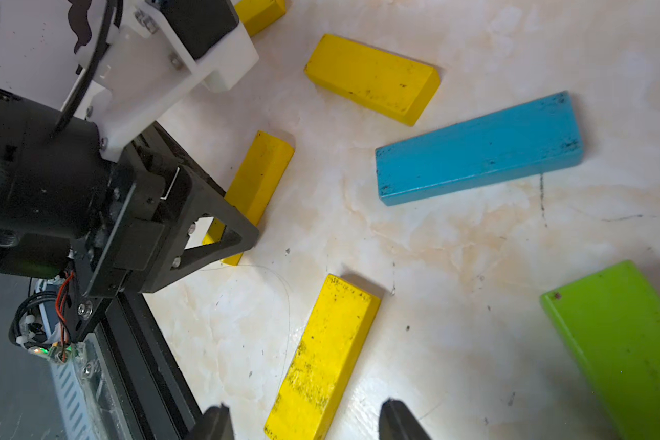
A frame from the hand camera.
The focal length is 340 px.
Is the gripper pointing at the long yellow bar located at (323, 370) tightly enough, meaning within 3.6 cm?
No
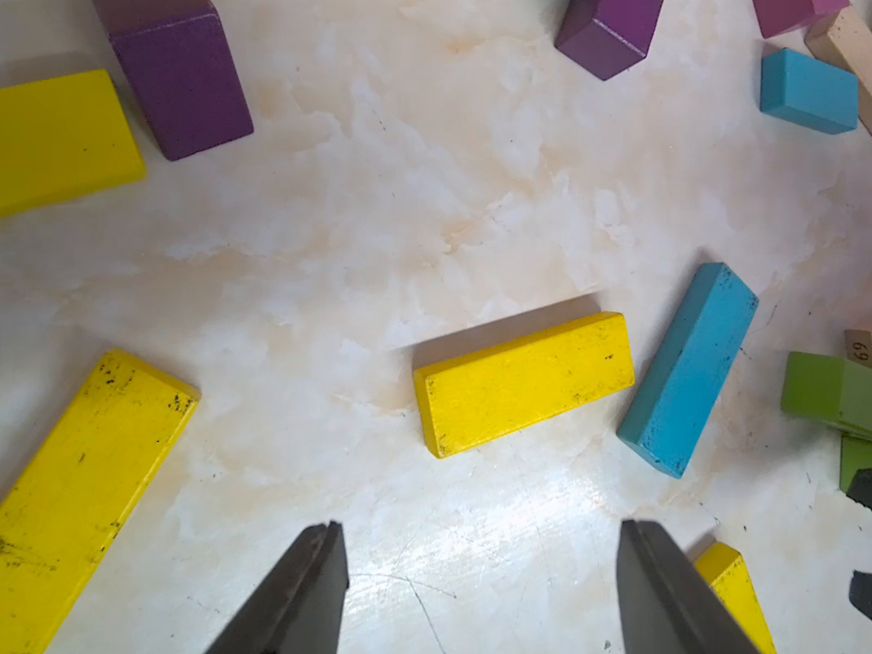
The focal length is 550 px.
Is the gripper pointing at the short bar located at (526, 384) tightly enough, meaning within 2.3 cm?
No
